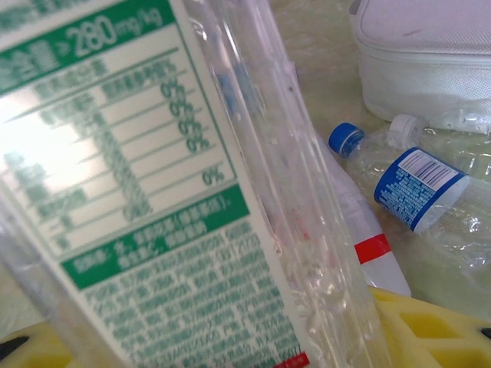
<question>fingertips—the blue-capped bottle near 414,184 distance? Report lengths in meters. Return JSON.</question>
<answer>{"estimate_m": 0.177}</answer>
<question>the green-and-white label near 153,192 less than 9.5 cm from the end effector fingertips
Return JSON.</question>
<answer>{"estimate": true}</answer>
